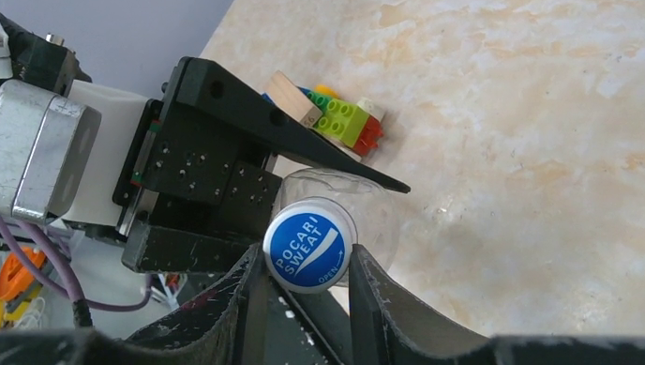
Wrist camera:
Operator: Estimate the camera's range to the blue-topped bottle cap seen at (308, 246).
Robot: Approx. 5.1 inches.
Operator: Taking 13 inches as the threshold, is the point at (100, 160) beyond it from the camera?
Robot: No.
Operator: Report the depth value at the point at (605, 271).
Robot: Approx. 9.3 inches.
Operator: is the point at (285, 311) more distant from the lens than the point at (240, 220)
Robot: Yes.
